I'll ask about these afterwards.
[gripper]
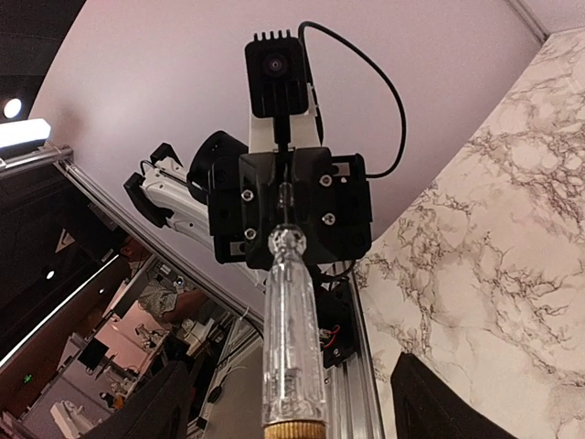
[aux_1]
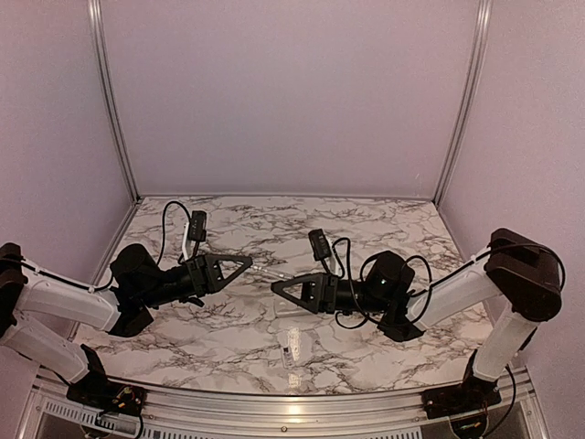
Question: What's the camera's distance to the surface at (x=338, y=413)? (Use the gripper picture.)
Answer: Approximately 13.8 inches.

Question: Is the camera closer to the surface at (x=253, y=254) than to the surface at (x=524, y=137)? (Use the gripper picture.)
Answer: Yes.

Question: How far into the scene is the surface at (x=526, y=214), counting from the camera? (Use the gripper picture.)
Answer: Approximately 11.8 inches.

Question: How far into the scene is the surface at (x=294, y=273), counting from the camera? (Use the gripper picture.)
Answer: Approximately 3.6 inches.

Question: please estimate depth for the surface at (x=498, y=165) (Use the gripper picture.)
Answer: Approximately 16.0 inches.

